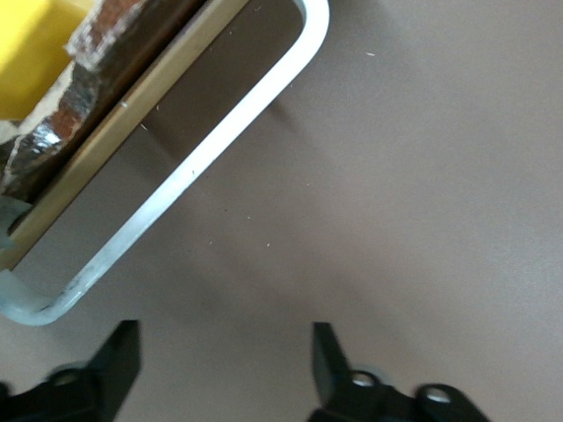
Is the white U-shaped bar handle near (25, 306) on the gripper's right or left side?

Hmm, left.

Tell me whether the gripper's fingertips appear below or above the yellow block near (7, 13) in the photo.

In the photo, the gripper's fingertips are below the yellow block near (7, 13).

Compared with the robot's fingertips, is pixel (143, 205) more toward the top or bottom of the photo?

Pixel (143, 205) is nearer the top of the photo than the robot's fingertips.

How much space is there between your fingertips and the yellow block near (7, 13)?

5.5 inches from the fingertips.

